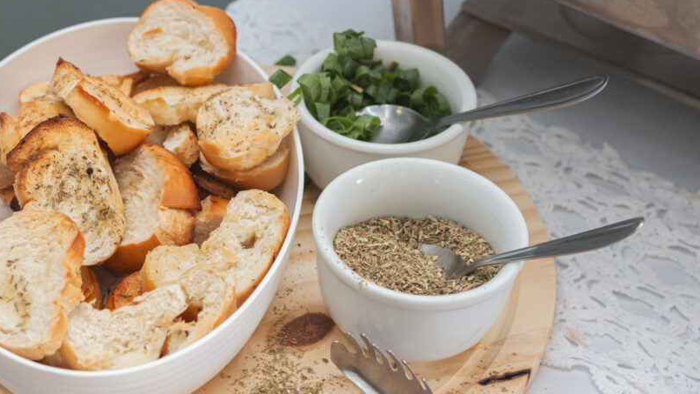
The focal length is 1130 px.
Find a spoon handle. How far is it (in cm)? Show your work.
Pixel: (565, 244)
Opposite edges: (464, 270), (640, 225)
Size in pixels = sqrt((640 - 464)^2 + (270 - 225)^2) = 182 px
True size: about 8.1 cm
Depth = focal length * true size / size in pixels = 1130 * 8.1 / 182 = 50.3 cm
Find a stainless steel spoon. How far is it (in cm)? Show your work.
Pixel: (423, 128)
Opposite edges: (370, 136), (605, 83)
Size in pixels = sqrt((605 - 370)^2 + (136 - 83)^2) = 241 px
True size: about 12.7 cm
Depth = focal length * true size / size in pixels = 1130 * 12.7 / 241 = 59.5 cm
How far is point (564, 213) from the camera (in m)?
0.642
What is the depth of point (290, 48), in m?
0.771
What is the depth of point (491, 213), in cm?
55.3
